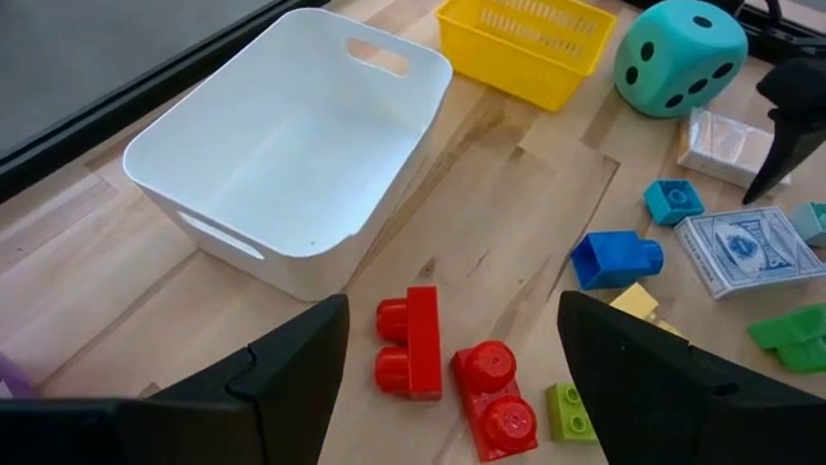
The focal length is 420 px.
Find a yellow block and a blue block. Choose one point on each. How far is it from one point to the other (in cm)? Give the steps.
Yellow block: at (635, 301), depth ≈ 27.4 cm
Blue block: at (614, 257), depth ≈ 29.0 cm
Offset in the image plane ≈ 2.9 cm
Depth offset = 29.0 - 27.4 = 1.6 cm
Total distance = sqrt(offset in the image plane^2 + depth offset^2) = sqrt(2.9^2 + 1.6^2) = 3.3 cm
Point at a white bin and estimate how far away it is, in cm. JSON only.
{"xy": [274, 163], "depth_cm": 33.9}
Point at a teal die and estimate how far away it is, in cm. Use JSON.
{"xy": [684, 47], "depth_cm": 36.2}
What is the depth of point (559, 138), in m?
0.39
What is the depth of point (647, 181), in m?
0.38
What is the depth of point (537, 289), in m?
0.31
